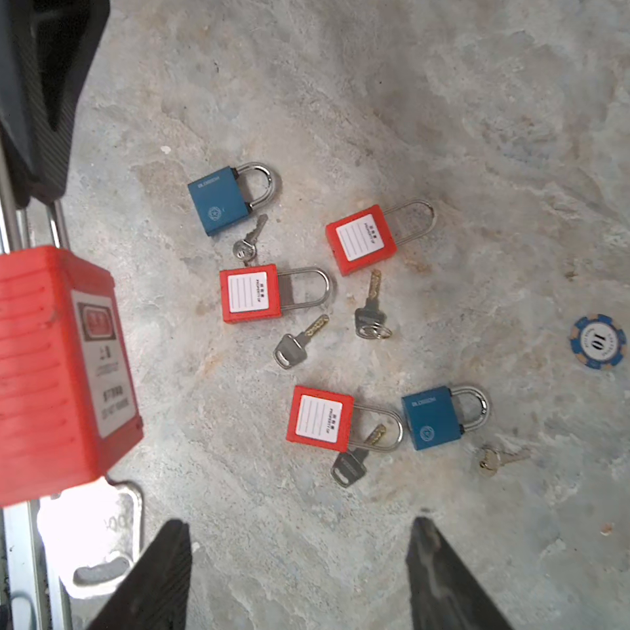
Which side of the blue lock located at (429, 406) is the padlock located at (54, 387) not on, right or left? Right.
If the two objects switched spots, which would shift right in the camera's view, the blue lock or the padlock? The padlock.
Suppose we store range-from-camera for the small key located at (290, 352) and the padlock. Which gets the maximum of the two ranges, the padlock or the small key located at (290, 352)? The small key.
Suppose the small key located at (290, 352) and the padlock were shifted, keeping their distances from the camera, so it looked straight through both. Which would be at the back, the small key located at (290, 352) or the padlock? The small key.
